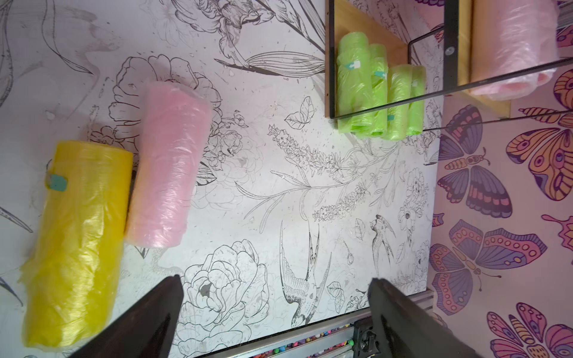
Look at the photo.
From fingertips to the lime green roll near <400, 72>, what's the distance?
449 millimetres
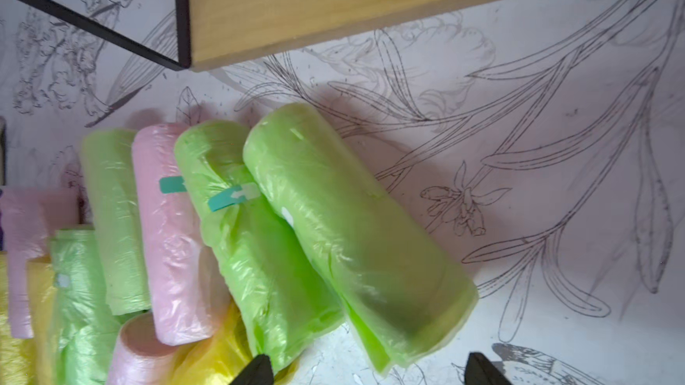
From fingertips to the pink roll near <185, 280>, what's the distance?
144 millimetres
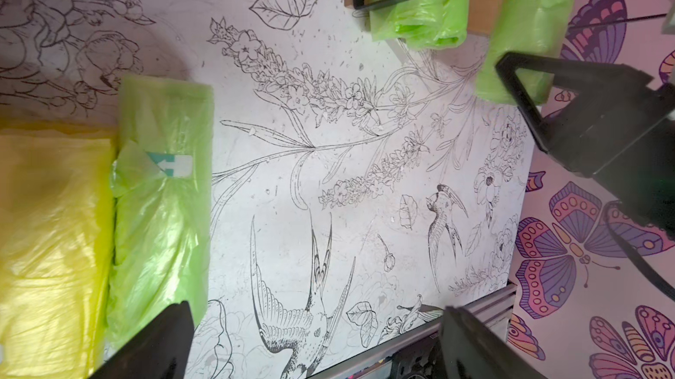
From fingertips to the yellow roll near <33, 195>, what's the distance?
120 millimetres
